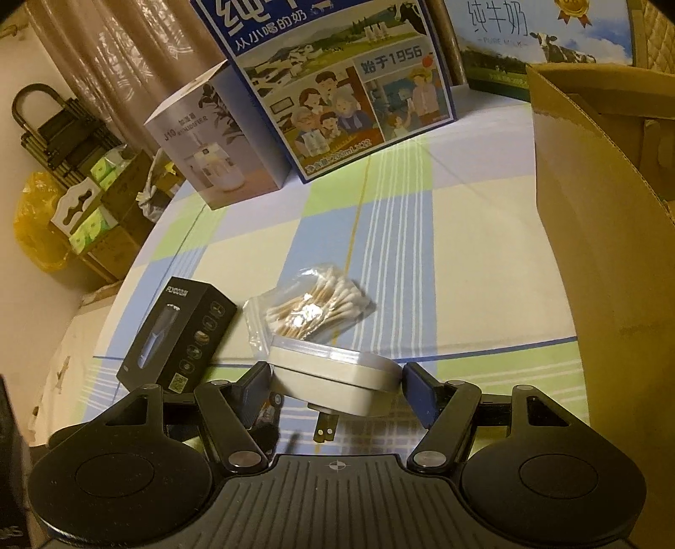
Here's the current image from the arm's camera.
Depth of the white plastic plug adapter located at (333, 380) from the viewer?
12.1 centimetres
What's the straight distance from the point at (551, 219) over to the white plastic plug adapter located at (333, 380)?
18.9 centimetres
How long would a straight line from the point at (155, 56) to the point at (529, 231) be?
167.3 centimetres
